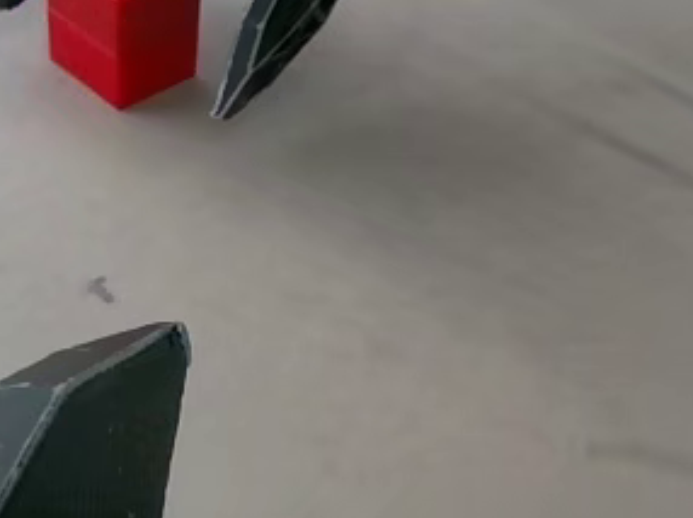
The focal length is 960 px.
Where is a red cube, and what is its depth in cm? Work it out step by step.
Position in the image: (124, 10)
Edge pixels: (47, 13), (199, 13)
Size in the image = 199 - 47 = 152 px
Actual size ≈ 4.2 cm
Depth = focal length * actual size / size in the image = 960 * 4.2 / 152 = 26.5 cm
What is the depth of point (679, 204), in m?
0.302
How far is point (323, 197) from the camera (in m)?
0.266
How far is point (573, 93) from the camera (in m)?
0.331
